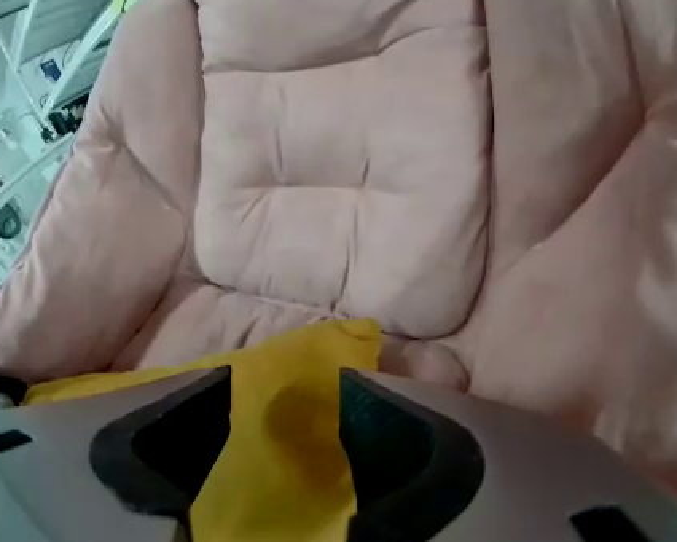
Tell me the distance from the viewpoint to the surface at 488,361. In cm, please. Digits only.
17.3
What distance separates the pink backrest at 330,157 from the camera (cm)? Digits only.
23.5
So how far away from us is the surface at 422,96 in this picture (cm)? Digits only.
18.1
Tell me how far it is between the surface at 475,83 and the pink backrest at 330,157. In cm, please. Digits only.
15.0
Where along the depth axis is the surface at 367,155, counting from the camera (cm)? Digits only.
22.0
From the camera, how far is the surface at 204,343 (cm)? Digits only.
24.0
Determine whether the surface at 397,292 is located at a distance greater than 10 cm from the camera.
Yes
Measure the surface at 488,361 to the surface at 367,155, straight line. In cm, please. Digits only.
20.3
